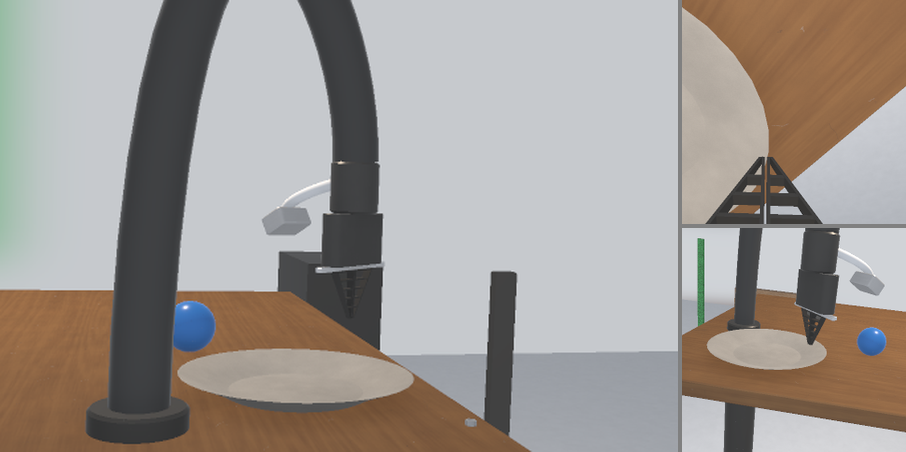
Operator: From where the camera is, is the point at <682, 24> the more distant one compared to the point at <824, 50>? Yes or no?
Robot: no
Operator: Is the distance from the camera to the point at <834, 217> smaller than the distance from the camera to the point at <845, 140>? Yes or no?
Robot: no
Operator: The point at <818, 208> vs the point at <792, 136>, which is nearer the lens?
Robot: the point at <792, 136>
Operator: Taking 7 centimeters as the threshold, is the point at <802, 67> beyond it from the camera? Yes or no?
Robot: yes
Operator: Calculate the distance from the point at <802, 67> to the point at <818, 208>. A rough figure will do.
Robot: 181 centimeters
